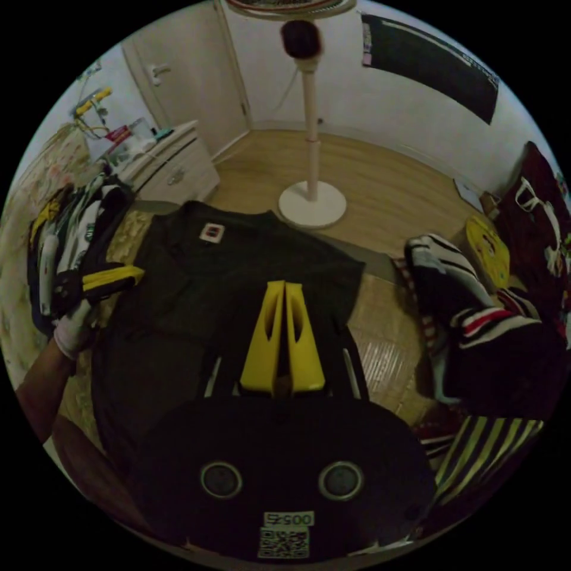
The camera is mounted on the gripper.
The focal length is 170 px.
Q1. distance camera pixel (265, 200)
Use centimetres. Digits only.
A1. 89.9

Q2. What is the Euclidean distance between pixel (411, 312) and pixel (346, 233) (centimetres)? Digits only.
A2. 67.6

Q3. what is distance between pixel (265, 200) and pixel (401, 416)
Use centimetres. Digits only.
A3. 106.0

